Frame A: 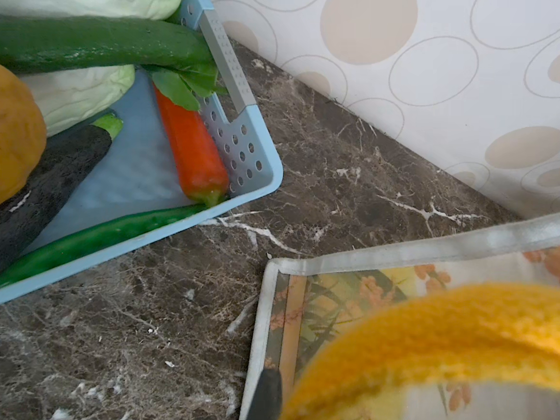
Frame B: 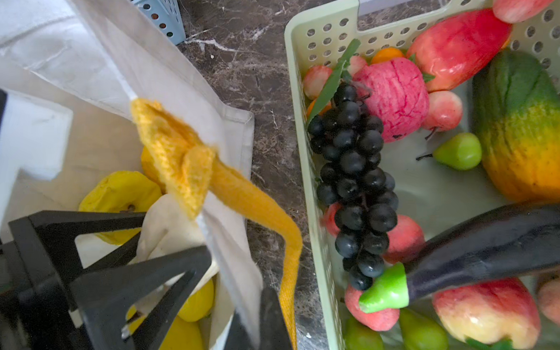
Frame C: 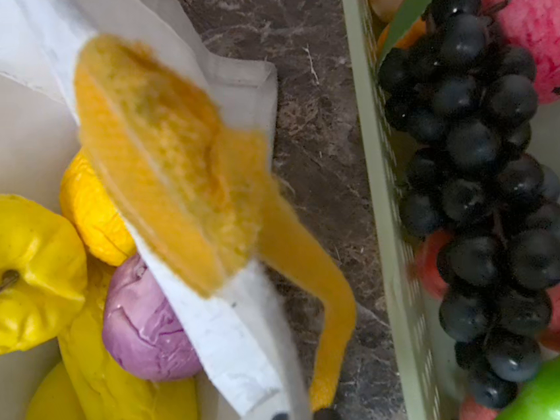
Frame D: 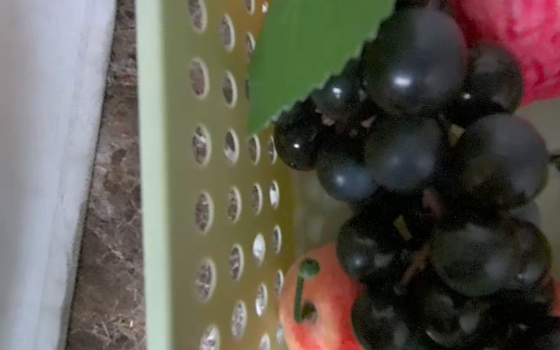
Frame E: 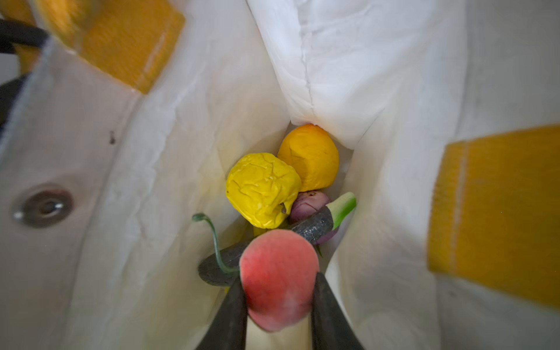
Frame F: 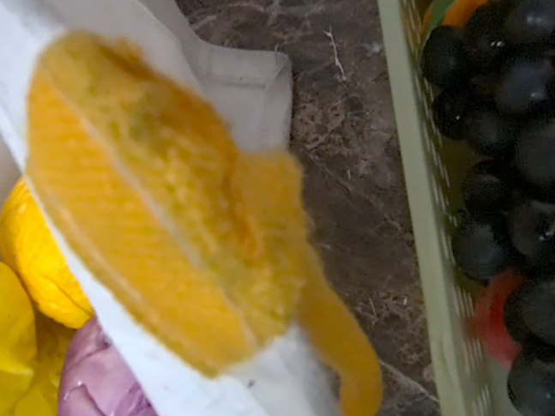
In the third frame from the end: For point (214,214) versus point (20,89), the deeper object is point (20,89).
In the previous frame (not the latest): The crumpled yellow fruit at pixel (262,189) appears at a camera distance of 0.17 m.
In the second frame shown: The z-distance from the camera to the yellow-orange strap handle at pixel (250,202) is 0.09 m.
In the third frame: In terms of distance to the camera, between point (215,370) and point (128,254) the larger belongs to point (128,254).
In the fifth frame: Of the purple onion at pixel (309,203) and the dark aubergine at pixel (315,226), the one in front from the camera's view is the dark aubergine.
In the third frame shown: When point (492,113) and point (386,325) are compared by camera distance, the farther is point (386,325).
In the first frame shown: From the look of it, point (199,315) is 0.27 m from the camera.
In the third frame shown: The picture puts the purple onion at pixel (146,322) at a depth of 0.18 m.
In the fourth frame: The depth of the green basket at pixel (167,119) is 0.08 m.
